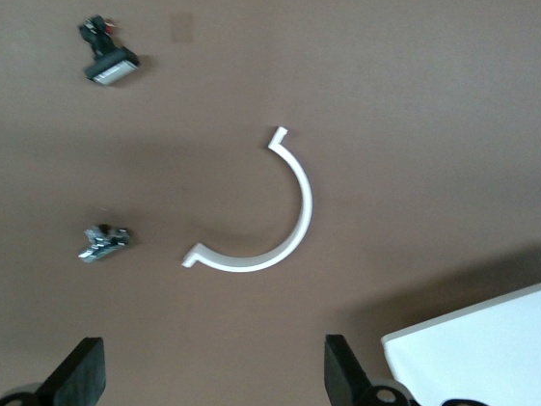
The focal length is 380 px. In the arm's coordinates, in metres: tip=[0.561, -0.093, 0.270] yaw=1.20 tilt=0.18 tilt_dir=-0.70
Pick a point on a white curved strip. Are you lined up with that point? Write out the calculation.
White curved strip: pixel (202, 254)
Going straight down, the gripper lands at: (245, 194)
Gap right in the picture ≈ -0.051 m
Gap up in the picture ≈ -0.067 m
Picture right, in the arm's axes = (cos(yaw), sin(yaw)) = (cos(1.20), sin(1.20)) = (0.362, 0.932)
Picture up, in the arm's axes = (-sin(yaw), cos(yaw)) = (-0.932, 0.362)
Move = gap right · picture right + gap up · picture up = -0.051 · (0.362, 0.932) + (-0.067) · (-0.932, 0.362) = (0.044, -0.072) m
Goal = tip + move = (0.561, -0.093) + (0.044, -0.072) = (0.605, -0.165) m
Length of the move = √(0.044² + (-0.072)²) = 0.084 m
Lined up (within 0.02 m)? 0.084 ≥ 0.02, so no
